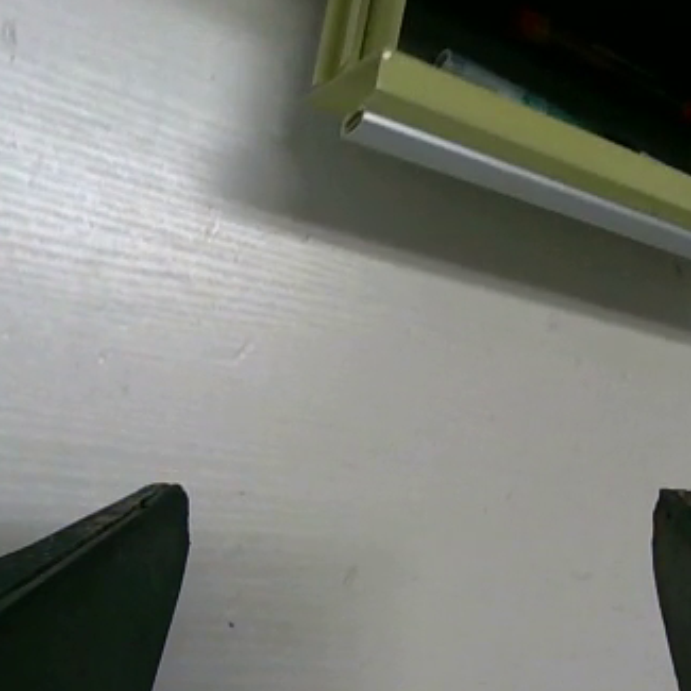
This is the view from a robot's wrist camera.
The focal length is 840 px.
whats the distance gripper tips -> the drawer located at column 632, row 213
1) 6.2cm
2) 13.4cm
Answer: 2) 13.4cm
